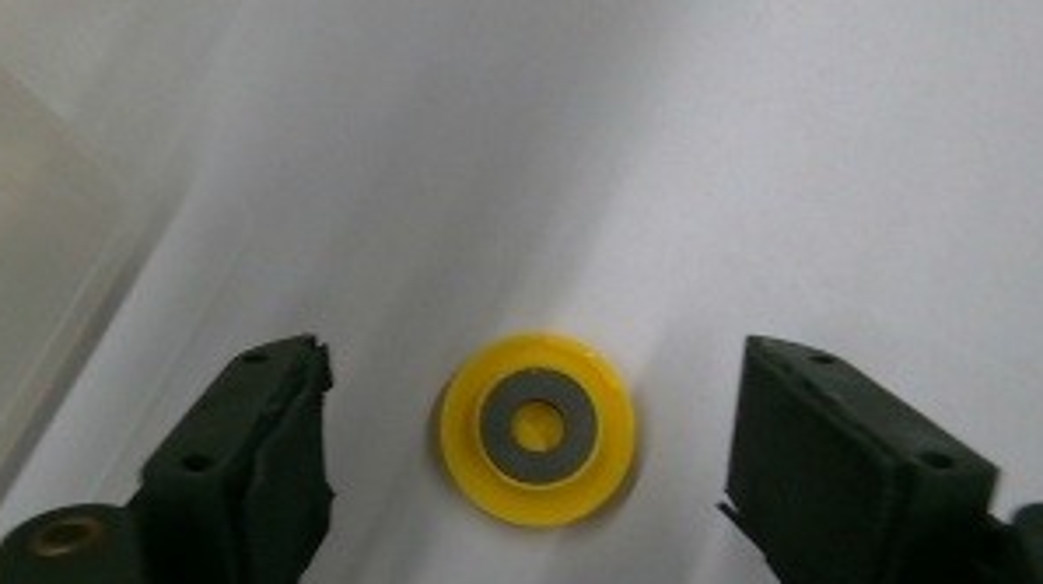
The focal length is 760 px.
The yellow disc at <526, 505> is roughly 3.0cm across.
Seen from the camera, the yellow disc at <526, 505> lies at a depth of 11.6cm.
